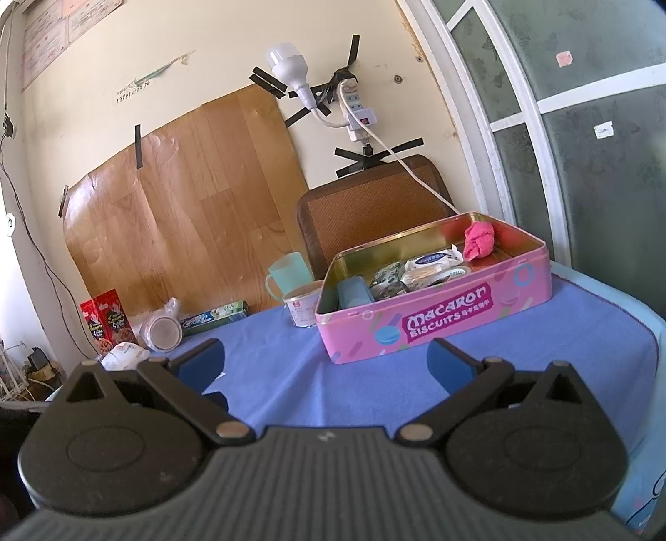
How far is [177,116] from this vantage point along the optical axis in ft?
2.222

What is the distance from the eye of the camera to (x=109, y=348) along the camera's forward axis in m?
0.621

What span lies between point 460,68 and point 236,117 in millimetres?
566

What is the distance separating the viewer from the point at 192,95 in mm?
666

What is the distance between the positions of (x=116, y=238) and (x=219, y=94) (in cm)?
48.6

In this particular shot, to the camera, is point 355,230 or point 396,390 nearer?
point 396,390

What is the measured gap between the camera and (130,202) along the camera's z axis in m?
0.718

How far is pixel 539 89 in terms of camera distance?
0.352 metres

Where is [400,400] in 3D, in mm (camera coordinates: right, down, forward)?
(73, 123, 265)

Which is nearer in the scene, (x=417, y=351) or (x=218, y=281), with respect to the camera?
(x=417, y=351)

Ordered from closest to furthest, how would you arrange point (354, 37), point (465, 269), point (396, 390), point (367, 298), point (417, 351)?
1. point (396, 390)
2. point (417, 351)
3. point (465, 269)
4. point (367, 298)
5. point (354, 37)

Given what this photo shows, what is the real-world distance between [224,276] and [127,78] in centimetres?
66.7

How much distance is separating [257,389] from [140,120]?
76.3 cm

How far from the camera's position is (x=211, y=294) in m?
0.778

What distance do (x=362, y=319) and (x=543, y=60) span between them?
0.483 m

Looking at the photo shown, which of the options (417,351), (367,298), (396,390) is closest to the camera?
(396,390)

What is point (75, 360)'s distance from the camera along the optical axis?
76.1 cm

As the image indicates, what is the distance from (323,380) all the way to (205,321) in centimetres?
47.1

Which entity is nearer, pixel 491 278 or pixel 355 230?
pixel 491 278

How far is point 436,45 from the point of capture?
594mm

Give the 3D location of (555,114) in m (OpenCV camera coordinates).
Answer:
(0.371, -0.246, 0.344)

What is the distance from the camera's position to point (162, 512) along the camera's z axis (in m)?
0.032

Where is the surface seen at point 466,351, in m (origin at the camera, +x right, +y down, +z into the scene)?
(0.151, 0.087, 0.294)
